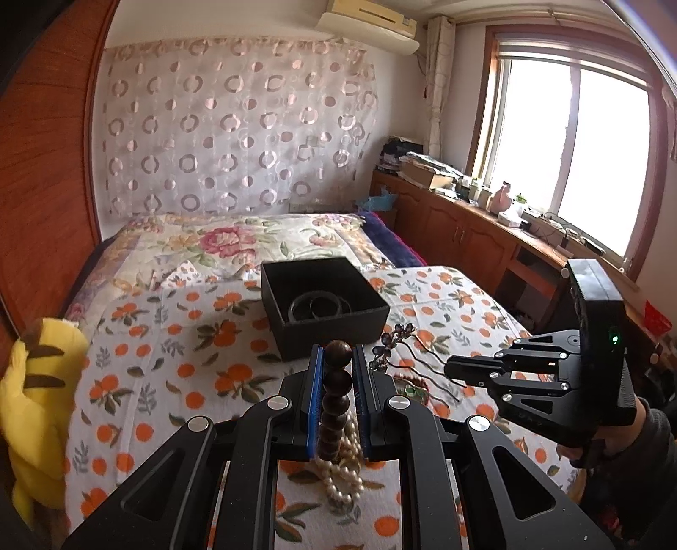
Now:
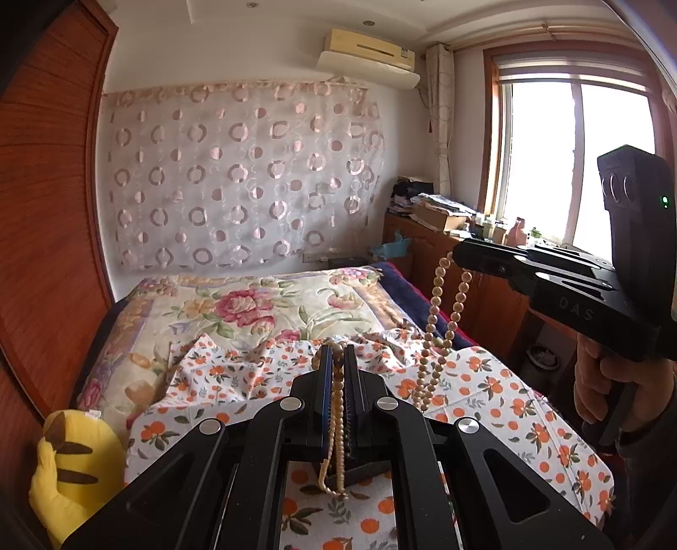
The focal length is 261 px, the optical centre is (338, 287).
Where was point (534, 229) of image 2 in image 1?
[520, 195]
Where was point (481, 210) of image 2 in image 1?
[469, 174]
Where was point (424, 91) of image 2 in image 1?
[422, 58]
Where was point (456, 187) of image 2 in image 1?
[446, 150]
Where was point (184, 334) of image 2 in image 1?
[167, 264]
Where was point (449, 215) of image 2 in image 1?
[436, 173]
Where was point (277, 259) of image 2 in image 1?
[263, 207]
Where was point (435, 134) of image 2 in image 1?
[429, 98]
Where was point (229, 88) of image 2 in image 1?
[228, 42]
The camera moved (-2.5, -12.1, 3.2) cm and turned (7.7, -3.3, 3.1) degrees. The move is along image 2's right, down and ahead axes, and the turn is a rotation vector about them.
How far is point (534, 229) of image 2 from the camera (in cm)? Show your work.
Same point in image 1: (520, 195)
Lens distortion: too large to triangulate
Depth ~ 128.9 cm
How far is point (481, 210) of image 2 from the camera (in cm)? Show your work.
Same point in image 1: (469, 174)
Lens distortion: too large to triangulate
Depth ~ 177.3 cm
